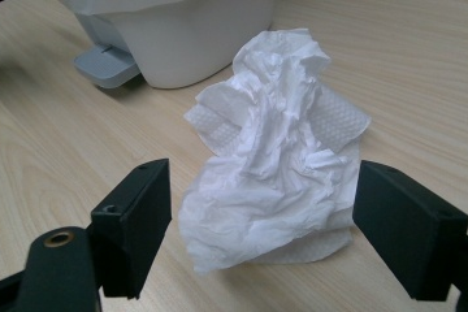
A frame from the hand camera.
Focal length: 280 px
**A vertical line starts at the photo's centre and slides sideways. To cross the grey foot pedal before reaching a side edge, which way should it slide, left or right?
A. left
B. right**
A

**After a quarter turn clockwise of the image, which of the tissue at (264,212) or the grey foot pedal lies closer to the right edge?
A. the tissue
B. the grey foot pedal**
B

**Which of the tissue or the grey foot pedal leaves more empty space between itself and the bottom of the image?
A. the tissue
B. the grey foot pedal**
B

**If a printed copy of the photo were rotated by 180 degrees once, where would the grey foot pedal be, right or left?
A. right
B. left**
A

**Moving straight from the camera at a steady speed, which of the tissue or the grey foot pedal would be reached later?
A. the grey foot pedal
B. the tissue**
A

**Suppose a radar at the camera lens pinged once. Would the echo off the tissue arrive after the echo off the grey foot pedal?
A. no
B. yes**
A

